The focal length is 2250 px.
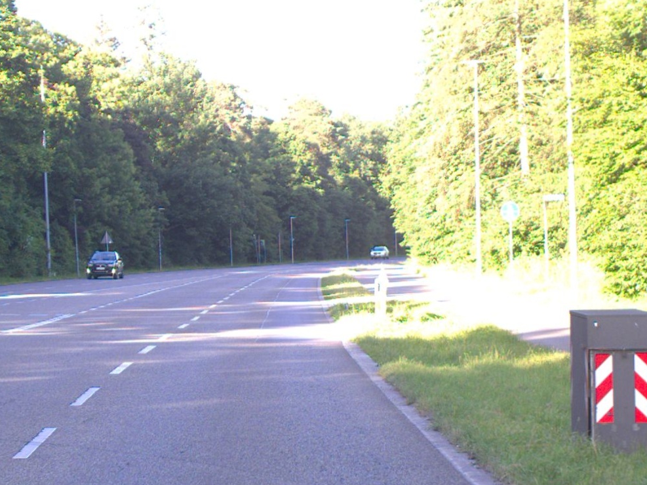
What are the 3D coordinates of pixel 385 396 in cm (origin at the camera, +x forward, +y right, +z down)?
(2496, 68, 169)

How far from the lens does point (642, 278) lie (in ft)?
163

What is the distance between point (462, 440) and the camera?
61.4 feet

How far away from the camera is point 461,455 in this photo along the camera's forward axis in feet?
57.6

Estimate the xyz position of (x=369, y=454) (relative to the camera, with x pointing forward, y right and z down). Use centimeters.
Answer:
(1761, 36, 165)

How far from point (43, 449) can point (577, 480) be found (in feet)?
16.1

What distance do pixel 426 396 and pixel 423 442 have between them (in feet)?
16.5

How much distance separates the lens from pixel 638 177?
173 feet

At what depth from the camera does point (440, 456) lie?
57.3ft

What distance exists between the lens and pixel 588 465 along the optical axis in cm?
1523

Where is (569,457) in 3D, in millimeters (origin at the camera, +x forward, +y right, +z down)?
(15803, 1723, 1496)

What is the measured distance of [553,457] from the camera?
15857 millimetres

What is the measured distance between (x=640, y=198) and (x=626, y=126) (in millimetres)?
1670

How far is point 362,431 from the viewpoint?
19922 millimetres

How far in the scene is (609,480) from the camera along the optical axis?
14.4 m
